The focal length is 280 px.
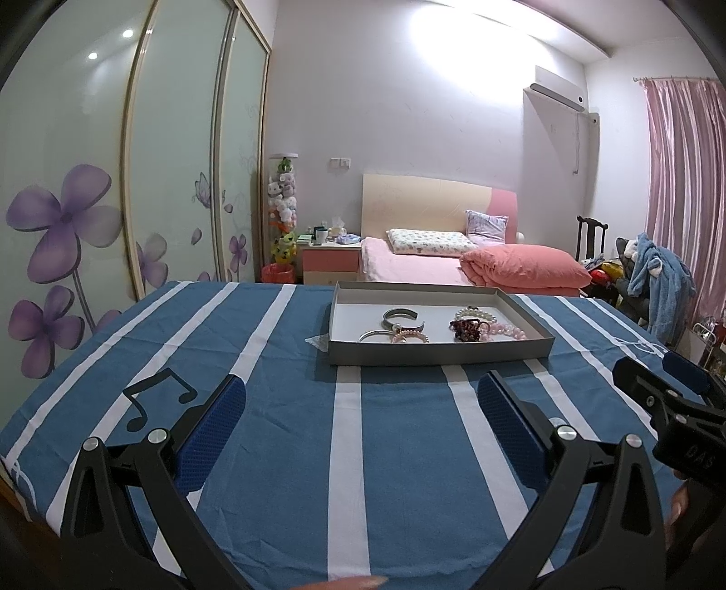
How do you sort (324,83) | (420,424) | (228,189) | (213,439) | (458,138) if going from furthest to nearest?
1. (458,138)
2. (324,83)
3. (228,189)
4. (420,424)
5. (213,439)

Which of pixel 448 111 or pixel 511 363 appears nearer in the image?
pixel 511 363

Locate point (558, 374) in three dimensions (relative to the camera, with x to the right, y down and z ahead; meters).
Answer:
(0.270, 0.110, 0.305)

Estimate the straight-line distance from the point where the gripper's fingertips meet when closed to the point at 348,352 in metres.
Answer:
0.193

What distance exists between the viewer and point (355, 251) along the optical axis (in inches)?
81.78

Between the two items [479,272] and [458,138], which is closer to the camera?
[479,272]

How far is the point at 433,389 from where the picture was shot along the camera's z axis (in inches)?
11.51

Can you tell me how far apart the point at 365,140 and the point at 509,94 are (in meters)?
1.554

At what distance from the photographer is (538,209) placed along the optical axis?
92.33 inches

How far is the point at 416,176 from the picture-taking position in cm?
221.6

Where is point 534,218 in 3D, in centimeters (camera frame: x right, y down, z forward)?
(174.1, -77.0, 237.5)

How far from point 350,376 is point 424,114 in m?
2.431

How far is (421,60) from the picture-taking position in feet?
5.911

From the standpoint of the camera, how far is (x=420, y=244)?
6.363ft

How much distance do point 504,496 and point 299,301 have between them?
432 mm

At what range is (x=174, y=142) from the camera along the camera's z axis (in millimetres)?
897

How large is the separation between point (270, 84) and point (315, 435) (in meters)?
2.628

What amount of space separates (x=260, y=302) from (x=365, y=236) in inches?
75.34

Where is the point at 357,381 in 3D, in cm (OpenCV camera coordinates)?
(-0.5, 9.7, 30.4)

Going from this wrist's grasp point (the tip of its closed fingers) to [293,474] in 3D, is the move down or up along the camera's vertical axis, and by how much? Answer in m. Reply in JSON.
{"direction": "down", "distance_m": 0.109}

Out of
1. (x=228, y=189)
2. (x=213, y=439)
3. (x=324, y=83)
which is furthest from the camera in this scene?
(x=324, y=83)

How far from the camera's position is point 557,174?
2215 mm

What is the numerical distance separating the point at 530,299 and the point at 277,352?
0.540 m

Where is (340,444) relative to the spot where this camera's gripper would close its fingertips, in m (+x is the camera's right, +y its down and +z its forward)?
(-0.019, 0.096, 0.089)

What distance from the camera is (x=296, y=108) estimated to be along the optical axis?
1.941 m

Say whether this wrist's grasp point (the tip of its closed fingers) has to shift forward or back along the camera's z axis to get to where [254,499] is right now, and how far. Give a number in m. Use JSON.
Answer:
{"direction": "forward", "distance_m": 0.026}

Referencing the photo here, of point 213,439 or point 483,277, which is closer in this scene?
point 213,439
